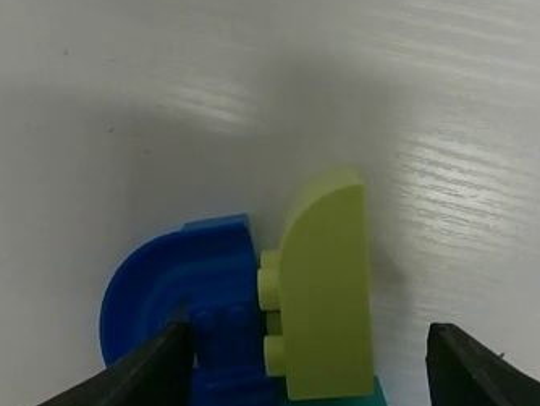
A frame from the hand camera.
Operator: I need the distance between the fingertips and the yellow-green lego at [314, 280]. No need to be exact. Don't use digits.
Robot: Twenty-one millimetres
